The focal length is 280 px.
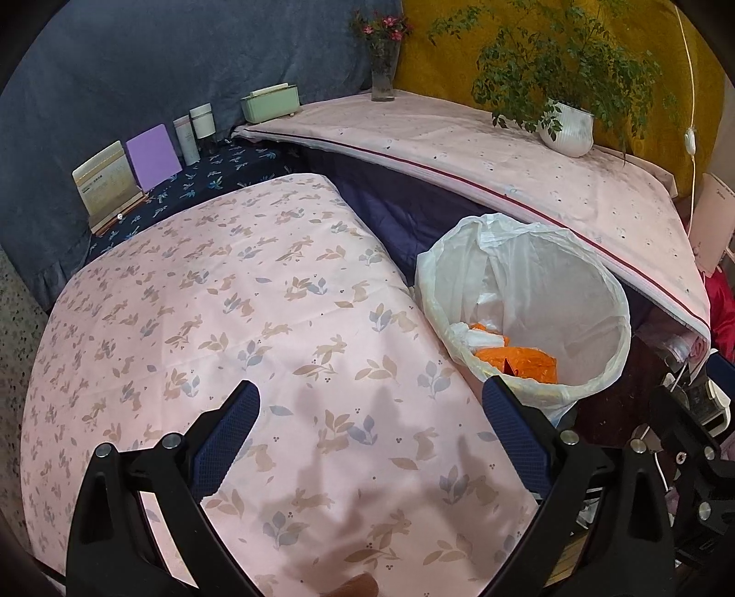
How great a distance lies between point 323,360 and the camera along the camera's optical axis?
0.23 meters

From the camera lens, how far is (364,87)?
3.500ft

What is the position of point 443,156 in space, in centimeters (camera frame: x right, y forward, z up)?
(12.6, 42.7, 24.1)

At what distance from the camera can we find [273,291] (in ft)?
0.95

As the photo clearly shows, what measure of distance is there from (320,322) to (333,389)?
70 millimetres

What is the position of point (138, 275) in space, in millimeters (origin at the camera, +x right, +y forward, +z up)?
(-356, 330, 35)

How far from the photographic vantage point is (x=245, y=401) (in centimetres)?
9.5

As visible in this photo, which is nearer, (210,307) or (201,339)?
(201,339)

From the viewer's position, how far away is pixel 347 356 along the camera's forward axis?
0.774 ft

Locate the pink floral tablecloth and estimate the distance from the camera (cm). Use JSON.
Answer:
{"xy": [229, 321], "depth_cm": 26.7}

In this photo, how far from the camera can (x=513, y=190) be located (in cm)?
35.7

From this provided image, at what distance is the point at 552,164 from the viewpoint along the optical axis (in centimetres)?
46.7

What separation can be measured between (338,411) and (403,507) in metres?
0.09

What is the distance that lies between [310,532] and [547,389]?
0.669 feet

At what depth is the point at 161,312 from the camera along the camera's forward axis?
28.0 centimetres

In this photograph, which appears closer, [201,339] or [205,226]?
[201,339]

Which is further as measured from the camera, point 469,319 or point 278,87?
point 278,87

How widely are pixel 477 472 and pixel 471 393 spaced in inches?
2.55
